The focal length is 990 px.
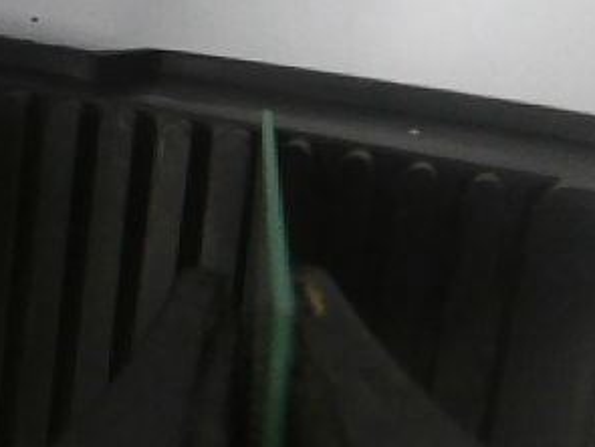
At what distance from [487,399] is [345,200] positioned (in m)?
0.035

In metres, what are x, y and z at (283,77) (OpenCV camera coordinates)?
(-0.003, -0.027, 0.183)

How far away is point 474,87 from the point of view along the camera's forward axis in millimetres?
177

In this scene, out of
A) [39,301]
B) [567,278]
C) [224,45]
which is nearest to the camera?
[567,278]

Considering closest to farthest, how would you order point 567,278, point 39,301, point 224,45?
point 567,278 → point 39,301 → point 224,45

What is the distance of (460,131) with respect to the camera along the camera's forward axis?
169mm

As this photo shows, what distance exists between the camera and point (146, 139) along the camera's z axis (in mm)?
155

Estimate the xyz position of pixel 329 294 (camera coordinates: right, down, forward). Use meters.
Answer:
(0.004, 0.008, 0.119)

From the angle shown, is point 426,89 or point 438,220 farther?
point 426,89

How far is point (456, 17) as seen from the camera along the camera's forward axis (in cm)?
17.6

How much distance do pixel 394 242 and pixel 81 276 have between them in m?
0.052

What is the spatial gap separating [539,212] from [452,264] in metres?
0.015

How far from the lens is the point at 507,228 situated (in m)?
0.145

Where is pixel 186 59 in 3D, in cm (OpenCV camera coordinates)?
(-2.1, -3.1, 18.6)

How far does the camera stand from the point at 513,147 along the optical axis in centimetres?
16.1

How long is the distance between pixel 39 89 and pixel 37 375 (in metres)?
0.047

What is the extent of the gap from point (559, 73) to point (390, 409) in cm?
10.1

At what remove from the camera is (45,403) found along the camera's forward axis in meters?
0.166

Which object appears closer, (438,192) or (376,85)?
(438,192)

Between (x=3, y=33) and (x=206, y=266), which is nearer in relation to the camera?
(x=206, y=266)

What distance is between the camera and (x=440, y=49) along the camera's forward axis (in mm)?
177

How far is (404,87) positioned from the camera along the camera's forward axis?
179mm

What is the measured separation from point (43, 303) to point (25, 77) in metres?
0.038
